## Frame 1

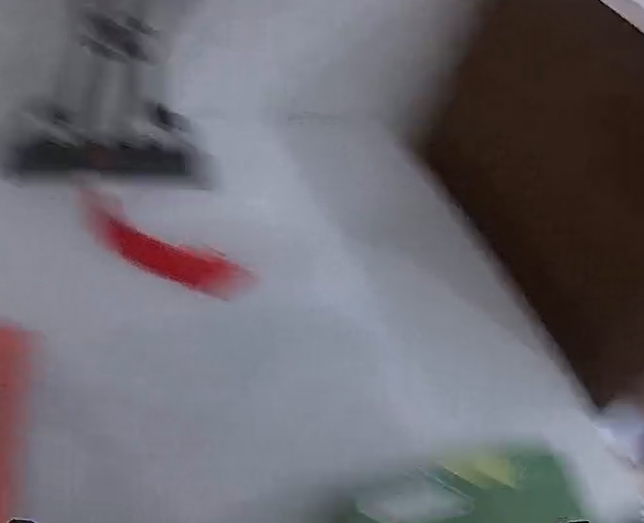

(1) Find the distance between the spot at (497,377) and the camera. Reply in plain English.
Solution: The spot at (497,377) is at a depth of 41.2 cm.
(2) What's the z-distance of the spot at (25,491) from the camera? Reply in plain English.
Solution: The camera sees the spot at (25,491) at a depth of 24.8 cm.
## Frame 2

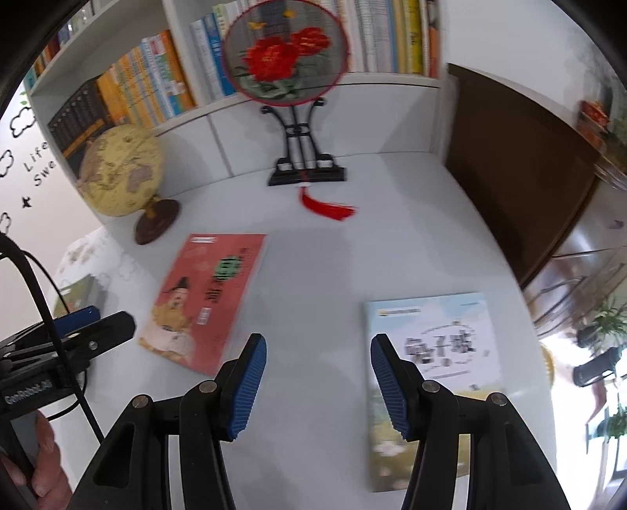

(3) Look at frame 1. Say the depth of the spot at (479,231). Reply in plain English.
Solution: The range from the camera to the spot at (479,231) is 57.2 cm.
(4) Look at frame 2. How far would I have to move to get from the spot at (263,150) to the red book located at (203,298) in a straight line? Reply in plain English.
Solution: Taking depth into account, the spot at (263,150) and the red book located at (203,298) are 34.2 cm apart.
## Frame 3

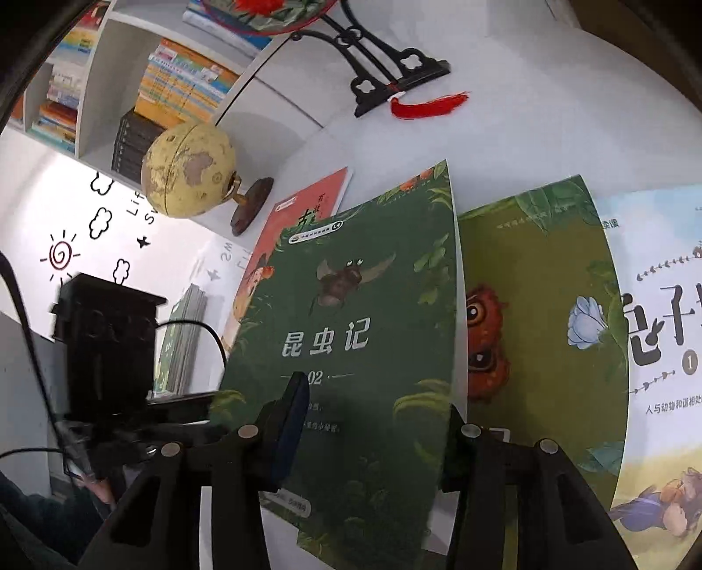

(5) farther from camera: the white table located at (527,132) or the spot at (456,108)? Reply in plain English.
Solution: When the white table located at (527,132) and the spot at (456,108) are compared by camera distance, the farther is the spot at (456,108).
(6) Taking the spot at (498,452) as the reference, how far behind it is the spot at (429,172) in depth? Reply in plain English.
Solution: The spot at (429,172) sits deeper in the scene than the spot at (498,452), by 9.6 cm.
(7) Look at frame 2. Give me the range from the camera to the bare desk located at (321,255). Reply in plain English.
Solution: The distance from the camera to the bare desk located at (321,255) is 34.3 cm.
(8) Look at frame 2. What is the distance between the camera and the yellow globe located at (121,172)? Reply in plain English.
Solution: Seen from the camera, the yellow globe located at (121,172) lies at a depth of 28.0 cm.
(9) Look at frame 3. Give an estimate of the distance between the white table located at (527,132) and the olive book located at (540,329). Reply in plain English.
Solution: Straight-line distance, the white table located at (527,132) to the olive book located at (540,329): 14.6 cm.
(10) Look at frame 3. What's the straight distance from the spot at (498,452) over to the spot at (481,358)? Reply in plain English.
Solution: The segment joining the spot at (498,452) and the spot at (481,358) has a length of 5.0 cm.
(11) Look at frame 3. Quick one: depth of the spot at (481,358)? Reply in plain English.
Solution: The range from the camera to the spot at (481,358) is 10.8 cm.
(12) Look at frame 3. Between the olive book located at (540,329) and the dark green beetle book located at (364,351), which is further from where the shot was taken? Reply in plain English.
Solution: Of the dark green beetle book located at (364,351) and the olive book located at (540,329), the one farther from the camera is the dark green beetle book.
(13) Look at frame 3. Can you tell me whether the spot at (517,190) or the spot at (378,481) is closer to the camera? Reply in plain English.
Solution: Of the spot at (517,190) and the spot at (378,481), nearest the camera position is the spot at (378,481).
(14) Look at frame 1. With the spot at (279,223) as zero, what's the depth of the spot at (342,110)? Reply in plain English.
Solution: How much farther the spot at (342,110) is than the spot at (279,223) from the camera: 14.4 cm.
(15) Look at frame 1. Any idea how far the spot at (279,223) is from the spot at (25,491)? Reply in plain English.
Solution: From the spot at (279,223) to the spot at (25,491) it is 26.9 cm.
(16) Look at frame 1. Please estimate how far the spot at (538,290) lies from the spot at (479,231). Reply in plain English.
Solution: A string stretched from the spot at (538,290) to the spot at (479,231) would measure 9.3 cm.
